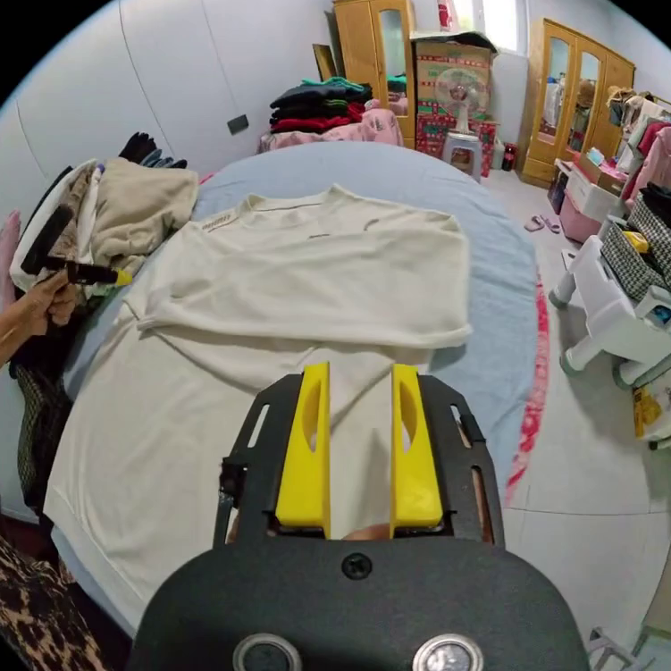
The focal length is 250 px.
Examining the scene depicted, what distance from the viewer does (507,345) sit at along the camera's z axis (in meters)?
0.224

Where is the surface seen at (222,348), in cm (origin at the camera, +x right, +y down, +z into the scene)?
(-14.0, 1.3, 29.4)

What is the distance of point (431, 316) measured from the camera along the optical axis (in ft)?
0.813

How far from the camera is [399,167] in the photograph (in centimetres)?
51.8

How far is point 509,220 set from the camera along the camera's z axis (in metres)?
0.346

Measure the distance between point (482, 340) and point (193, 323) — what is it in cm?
37.0

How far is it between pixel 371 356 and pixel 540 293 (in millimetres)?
246

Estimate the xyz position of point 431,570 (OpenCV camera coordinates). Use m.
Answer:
(0.019, 0.048, 0.034)

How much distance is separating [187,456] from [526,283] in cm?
45.8

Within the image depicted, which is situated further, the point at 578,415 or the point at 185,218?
the point at 578,415

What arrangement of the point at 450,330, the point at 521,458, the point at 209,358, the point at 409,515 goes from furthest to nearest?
the point at 209,358
the point at 450,330
the point at 521,458
the point at 409,515

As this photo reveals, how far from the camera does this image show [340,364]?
239 millimetres

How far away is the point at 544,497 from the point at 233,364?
120.0 centimetres

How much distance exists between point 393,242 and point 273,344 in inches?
8.51

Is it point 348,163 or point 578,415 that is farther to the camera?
point 578,415

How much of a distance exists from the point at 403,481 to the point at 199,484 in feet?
0.796

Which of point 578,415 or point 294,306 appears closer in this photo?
point 294,306

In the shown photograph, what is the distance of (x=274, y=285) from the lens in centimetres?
33.4

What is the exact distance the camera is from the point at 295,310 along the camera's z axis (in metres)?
0.297

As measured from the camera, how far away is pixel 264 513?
0.056m

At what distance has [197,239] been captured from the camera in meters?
0.494

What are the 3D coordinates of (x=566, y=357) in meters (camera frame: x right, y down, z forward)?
(1.130, 0.060, 0.895)

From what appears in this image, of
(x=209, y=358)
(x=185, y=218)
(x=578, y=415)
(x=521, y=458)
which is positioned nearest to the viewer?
(x=521, y=458)
